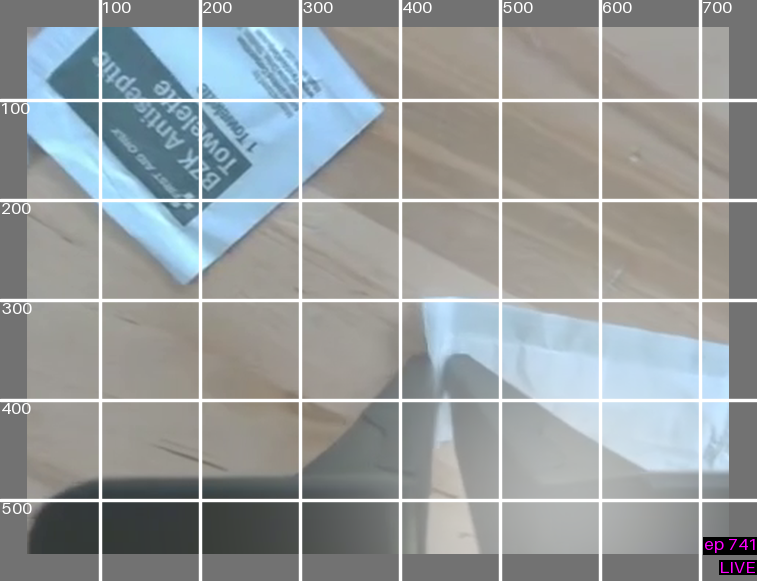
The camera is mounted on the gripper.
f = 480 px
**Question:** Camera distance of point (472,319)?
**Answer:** Estimated at 3.9 inches.

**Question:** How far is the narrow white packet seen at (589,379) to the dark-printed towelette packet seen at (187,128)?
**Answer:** My estimate is 3.9 inches.

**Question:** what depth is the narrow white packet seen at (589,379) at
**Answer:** Somewhere near 4.1 inches.

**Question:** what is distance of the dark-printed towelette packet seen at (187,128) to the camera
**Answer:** I'd say 3.5 inches.

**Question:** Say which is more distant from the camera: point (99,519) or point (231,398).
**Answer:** point (231,398)

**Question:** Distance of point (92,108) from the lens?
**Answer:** 3.5 inches or so.

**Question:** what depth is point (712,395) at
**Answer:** Depth: 4.1 inches.

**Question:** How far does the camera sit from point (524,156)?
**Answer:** Looks like 3.6 inches.

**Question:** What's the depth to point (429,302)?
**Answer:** Roughly 3.9 inches from the viewpoint.

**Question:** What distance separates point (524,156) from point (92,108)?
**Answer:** I get 3.2 inches.

